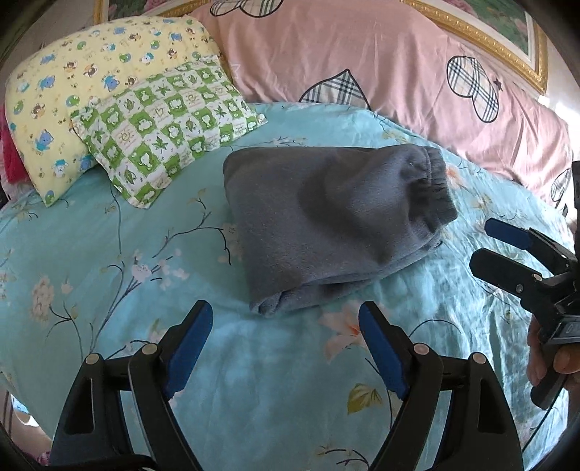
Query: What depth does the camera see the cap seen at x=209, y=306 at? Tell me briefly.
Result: I can't tell, because I don't see any cap.
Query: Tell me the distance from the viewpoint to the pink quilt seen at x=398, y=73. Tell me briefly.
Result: Maybe 0.344 m.
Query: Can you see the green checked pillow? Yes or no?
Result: Yes
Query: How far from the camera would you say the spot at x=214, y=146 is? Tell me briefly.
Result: 0.387 m, roughly.
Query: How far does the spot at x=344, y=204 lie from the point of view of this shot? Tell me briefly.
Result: About 0.190 m from the camera.
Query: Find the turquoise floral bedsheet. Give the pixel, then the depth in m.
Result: x=108, y=253, 0.210 m
